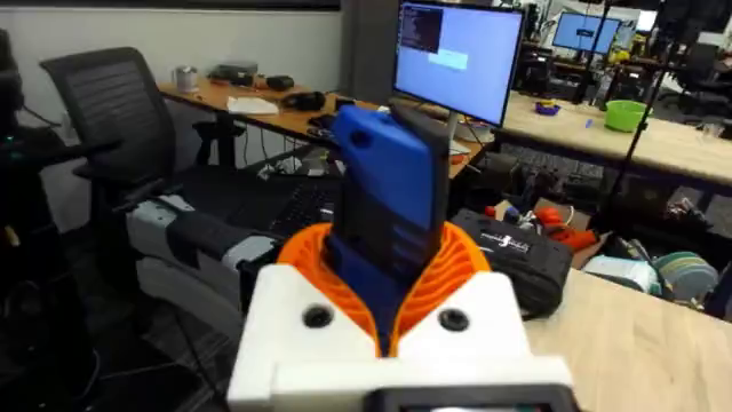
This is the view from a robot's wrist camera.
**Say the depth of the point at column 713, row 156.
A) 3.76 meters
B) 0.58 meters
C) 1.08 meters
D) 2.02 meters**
D) 2.02 meters

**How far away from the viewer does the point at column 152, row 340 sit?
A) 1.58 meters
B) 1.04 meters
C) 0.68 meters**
A) 1.58 meters

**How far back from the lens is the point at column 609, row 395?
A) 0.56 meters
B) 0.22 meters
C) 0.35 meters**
A) 0.56 meters

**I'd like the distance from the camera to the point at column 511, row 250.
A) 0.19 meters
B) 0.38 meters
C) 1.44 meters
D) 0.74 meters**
D) 0.74 meters

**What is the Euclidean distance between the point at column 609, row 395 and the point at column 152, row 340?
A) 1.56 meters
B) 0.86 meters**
A) 1.56 meters

